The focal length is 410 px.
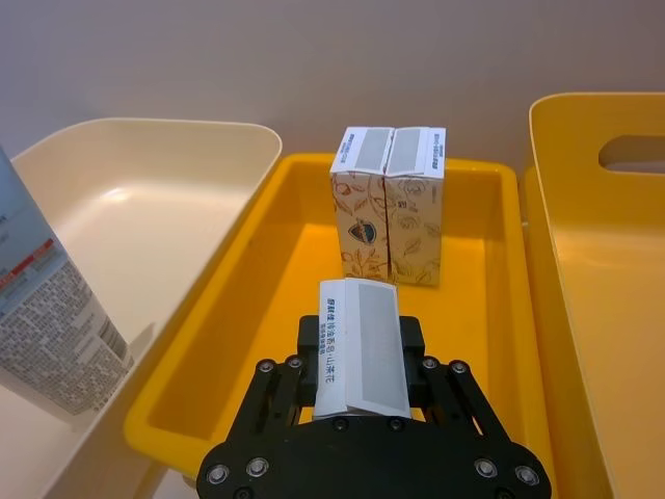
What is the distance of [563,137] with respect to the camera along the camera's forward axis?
292mm

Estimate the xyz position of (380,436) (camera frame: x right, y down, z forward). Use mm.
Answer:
(14, 54, 118)

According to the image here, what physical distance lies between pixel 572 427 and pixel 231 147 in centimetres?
34.4

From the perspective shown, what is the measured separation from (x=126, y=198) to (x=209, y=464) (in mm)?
400

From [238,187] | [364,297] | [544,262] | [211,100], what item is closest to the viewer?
[364,297]

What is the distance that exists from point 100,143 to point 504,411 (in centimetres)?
43.6

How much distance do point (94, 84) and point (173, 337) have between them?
0.312 metres

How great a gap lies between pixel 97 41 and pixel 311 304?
30.1 cm

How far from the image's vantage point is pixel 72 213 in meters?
0.419

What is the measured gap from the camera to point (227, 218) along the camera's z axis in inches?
15.67

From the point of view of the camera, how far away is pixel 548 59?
27.3 centimetres

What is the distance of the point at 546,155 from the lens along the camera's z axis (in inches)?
11.89

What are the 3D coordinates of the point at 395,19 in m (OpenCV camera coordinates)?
(0.043, -0.160, 0.282)

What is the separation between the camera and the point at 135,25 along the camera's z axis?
339 mm

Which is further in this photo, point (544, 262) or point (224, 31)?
point (224, 31)

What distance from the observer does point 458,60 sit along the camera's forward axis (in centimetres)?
29.0

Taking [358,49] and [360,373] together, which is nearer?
[360,373]

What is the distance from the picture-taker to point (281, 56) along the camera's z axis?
0.324m

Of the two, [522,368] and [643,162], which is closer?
[522,368]

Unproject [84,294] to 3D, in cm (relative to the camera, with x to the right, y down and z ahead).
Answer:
(-13.1, 2.4, 21.3)

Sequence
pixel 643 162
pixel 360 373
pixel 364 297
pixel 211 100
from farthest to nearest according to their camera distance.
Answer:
1. pixel 211 100
2. pixel 643 162
3. pixel 364 297
4. pixel 360 373

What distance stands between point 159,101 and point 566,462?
409mm

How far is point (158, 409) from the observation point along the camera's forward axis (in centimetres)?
18.9
